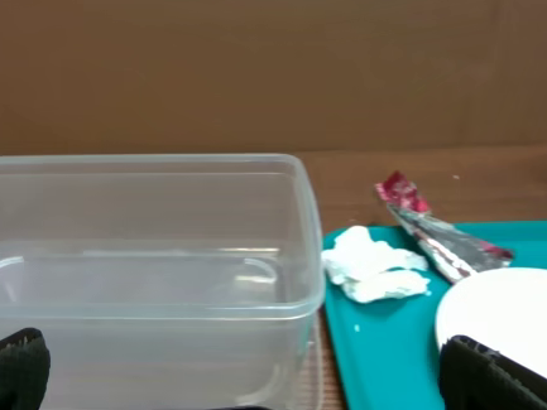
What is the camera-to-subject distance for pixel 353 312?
330 millimetres

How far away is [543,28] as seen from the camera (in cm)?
56.7

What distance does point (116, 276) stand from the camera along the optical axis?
1.188 ft

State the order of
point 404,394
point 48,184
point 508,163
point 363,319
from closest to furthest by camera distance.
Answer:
1. point 404,394
2. point 363,319
3. point 48,184
4. point 508,163

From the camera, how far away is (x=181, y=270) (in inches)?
14.58

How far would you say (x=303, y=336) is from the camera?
0.679ft

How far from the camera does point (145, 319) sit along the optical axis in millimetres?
193

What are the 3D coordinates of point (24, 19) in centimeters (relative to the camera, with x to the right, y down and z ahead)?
(-32.5, -24.3, 51.2)

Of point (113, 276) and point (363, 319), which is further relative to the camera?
point (113, 276)

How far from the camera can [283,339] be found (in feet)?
0.667

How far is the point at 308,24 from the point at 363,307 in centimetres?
37.8

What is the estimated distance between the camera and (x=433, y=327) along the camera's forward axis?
0.321 metres

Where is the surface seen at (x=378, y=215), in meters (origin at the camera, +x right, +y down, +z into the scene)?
(0.116, 0.011, 0.467)

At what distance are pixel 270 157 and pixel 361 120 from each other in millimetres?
308

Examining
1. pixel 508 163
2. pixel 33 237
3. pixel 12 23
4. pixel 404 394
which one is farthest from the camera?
pixel 508 163

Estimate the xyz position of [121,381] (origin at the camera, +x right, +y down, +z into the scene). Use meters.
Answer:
(-0.083, 0.097, 0.219)

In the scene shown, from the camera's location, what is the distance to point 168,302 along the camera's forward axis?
335 millimetres

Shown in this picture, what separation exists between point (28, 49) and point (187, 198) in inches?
14.46

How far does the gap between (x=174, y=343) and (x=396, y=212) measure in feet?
0.856

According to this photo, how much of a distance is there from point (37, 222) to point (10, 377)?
0.342 meters

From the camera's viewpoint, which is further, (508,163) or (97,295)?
(508,163)

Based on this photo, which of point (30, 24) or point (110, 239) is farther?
point (30, 24)

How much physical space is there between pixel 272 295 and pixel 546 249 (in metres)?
0.272
